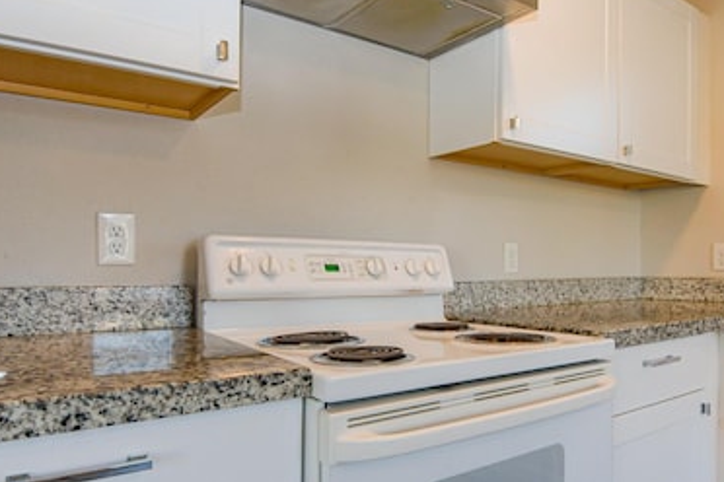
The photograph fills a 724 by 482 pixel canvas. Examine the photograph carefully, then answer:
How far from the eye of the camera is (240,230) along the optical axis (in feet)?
5.03

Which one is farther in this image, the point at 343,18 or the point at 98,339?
the point at 343,18

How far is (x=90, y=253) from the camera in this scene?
4.41 feet

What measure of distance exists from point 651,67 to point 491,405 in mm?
1643

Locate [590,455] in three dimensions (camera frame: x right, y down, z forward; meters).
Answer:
(0.53, 0.49, 1.27)

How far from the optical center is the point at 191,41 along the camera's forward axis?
1.14 metres

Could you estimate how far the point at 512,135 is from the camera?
5.38 feet

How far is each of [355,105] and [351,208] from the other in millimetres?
314

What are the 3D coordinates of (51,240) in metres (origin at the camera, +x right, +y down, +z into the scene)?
(-0.67, 0.00, 1.30)

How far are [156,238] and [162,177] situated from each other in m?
0.15

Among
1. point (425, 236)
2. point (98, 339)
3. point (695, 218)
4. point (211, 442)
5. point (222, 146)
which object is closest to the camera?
point (211, 442)

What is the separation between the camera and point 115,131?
1.38 metres

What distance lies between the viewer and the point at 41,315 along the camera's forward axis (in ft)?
4.18

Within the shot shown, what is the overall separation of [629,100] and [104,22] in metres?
1.71

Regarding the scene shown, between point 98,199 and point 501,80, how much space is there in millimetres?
1117

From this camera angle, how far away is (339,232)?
1.69m

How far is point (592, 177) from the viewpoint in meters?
2.27

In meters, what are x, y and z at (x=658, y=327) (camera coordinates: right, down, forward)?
(0.82, 0.24, 1.50)

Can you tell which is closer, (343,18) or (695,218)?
(343,18)

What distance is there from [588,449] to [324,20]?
1316mm

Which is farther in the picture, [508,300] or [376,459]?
[508,300]

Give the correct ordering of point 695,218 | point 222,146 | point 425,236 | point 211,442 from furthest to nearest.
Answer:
point 695,218
point 425,236
point 222,146
point 211,442

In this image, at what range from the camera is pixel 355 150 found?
5.67 ft
